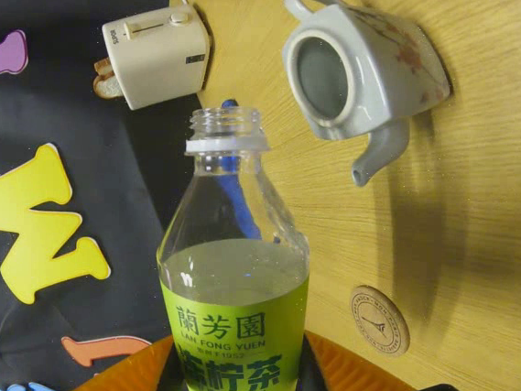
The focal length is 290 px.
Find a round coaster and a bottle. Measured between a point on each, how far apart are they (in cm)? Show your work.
Round coaster: at (380, 314), depth ≈ 23.3 cm
Bottle: at (233, 250), depth ≈ 8.5 cm
Difference across the image ≈ 16.2 cm
Depth difference = 23.3 − 8.5 = 14.8 cm
Distance = √(difference across the image² + depth difference²) = √(16.2² + 14.8²) = 21.9 cm
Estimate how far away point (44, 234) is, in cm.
53.6
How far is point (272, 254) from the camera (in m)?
0.086
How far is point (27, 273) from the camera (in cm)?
54.4
